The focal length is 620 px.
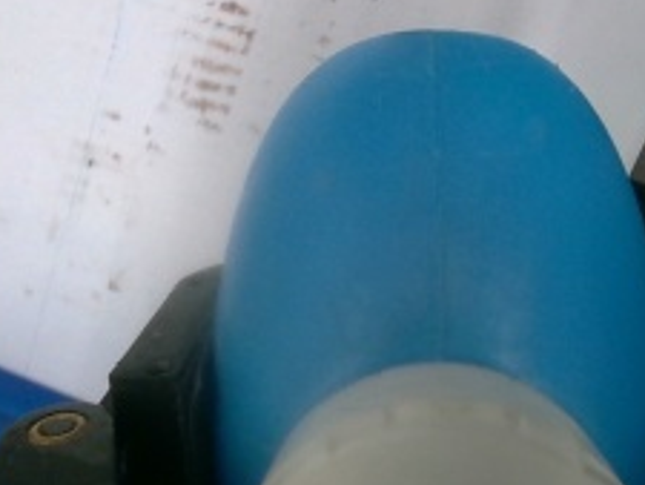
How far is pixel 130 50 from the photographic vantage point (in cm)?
36.9

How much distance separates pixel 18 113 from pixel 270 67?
158 mm

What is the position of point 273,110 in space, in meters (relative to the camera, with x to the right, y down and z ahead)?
(-0.028, -0.075, 0.362)

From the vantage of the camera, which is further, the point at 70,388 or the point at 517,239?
the point at 70,388

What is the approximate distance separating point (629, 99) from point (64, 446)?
1.130 ft

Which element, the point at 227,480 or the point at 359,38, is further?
the point at 359,38

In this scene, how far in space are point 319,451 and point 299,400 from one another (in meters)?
0.015

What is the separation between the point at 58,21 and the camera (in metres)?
0.373

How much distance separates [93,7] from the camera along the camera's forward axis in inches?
14.51

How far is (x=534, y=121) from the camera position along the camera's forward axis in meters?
0.078

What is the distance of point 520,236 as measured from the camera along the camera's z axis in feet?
0.234

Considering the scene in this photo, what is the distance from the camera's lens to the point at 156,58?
368 mm

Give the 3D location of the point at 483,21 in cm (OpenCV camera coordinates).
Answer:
(8.7, -12.0, 33.9)

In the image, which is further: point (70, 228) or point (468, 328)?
point (70, 228)

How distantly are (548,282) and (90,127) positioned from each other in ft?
1.175

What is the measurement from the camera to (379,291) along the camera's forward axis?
71 mm

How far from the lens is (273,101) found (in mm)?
361
